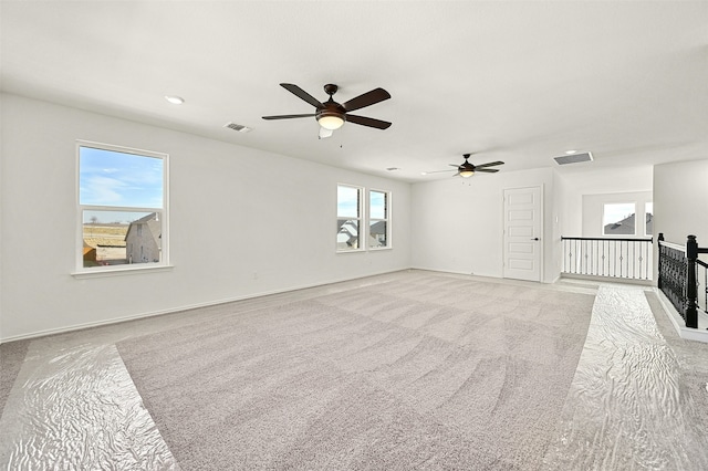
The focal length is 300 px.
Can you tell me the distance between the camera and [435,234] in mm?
8594

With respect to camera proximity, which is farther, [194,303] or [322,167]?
[322,167]

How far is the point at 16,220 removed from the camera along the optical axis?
327 cm

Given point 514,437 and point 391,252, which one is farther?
point 391,252

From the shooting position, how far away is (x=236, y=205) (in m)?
5.06

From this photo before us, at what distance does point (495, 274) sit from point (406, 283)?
252 centimetres

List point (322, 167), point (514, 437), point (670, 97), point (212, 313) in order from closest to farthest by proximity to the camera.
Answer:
point (514, 437)
point (670, 97)
point (212, 313)
point (322, 167)

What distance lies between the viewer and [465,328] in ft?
11.7

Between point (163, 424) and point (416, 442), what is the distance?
1.53m

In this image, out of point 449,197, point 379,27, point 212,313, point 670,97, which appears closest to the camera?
point 379,27

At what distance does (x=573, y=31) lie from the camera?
214cm

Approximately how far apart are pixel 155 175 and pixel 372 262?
16.7 feet

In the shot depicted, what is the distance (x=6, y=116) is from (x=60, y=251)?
59.3 inches

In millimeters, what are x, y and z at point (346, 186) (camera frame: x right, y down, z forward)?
(-172, -1175, 7191)

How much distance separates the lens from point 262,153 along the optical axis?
543 centimetres

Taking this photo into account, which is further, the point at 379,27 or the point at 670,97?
the point at 670,97

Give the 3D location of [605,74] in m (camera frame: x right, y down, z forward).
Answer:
(2.27, -1.45, 2.71)

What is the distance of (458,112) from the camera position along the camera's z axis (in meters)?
3.62

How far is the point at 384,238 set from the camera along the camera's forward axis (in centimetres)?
844

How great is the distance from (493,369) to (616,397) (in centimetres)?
79

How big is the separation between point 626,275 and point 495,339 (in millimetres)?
7500

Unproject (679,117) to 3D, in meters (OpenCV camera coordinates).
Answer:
(4.01, -1.45, 3.71)

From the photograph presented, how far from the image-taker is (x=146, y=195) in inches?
165
